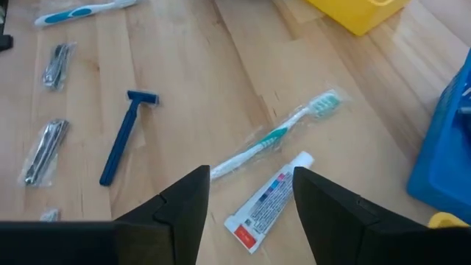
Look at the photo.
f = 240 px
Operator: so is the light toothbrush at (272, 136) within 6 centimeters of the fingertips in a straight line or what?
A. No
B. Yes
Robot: A.
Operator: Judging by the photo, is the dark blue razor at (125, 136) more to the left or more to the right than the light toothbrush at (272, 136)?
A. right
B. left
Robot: B.
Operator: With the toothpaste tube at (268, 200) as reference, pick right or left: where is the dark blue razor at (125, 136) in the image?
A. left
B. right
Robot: A.
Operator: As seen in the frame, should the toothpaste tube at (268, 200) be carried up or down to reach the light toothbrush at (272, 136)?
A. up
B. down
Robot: A.
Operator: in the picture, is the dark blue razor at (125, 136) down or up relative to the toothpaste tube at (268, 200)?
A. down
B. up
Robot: B.
